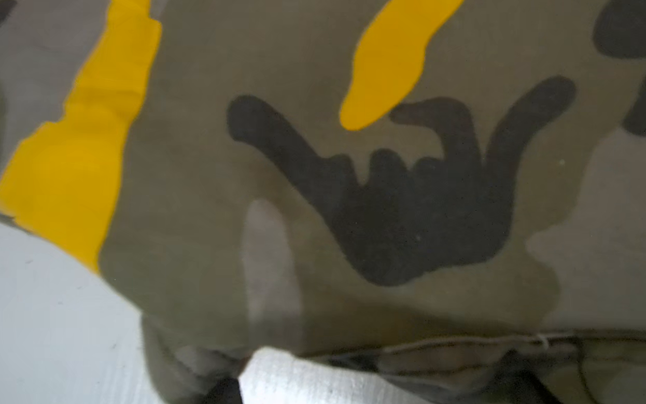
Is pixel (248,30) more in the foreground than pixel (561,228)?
No.

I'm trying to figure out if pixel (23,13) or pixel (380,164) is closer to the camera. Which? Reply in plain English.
Looks like pixel (380,164).

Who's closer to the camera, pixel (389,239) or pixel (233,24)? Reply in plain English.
Looks like pixel (389,239).

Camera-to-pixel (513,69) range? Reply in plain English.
8.9 cm or so.

